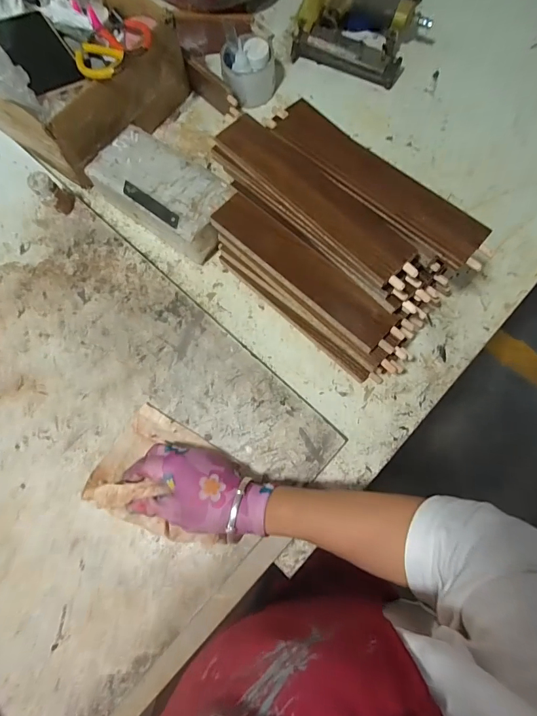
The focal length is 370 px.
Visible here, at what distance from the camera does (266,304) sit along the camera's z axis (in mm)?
508

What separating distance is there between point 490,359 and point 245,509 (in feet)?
4.012

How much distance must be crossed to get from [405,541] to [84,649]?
1.177ft

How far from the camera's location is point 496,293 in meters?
0.494

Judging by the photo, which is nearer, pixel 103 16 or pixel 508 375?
pixel 103 16

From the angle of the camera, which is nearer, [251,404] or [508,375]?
[251,404]

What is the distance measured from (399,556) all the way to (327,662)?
0.114 m

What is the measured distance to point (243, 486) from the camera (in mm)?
359

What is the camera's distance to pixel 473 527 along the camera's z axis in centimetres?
28.3

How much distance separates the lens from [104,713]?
1.246 feet

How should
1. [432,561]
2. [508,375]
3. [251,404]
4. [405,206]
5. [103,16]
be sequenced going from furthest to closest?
[508,375] > [103,16] > [251,404] > [405,206] > [432,561]

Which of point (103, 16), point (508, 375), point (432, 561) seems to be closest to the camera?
point (432, 561)

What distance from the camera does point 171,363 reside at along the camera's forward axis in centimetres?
47.6

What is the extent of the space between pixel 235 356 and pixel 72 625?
1.131 ft

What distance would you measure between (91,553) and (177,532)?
0.409 feet

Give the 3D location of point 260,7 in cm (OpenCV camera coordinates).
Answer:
(-1.4, -64.1, 68.1)

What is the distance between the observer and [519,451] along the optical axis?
3.993 ft

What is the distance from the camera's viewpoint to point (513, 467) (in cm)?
120.3

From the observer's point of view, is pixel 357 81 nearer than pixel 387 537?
No

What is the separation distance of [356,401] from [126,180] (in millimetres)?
421

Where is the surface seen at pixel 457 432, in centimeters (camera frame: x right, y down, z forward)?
(64.1, 25.5, 126.4)

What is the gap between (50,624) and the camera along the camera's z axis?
405mm

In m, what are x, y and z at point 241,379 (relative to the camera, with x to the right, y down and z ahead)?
(-0.033, 0.027, 0.462)
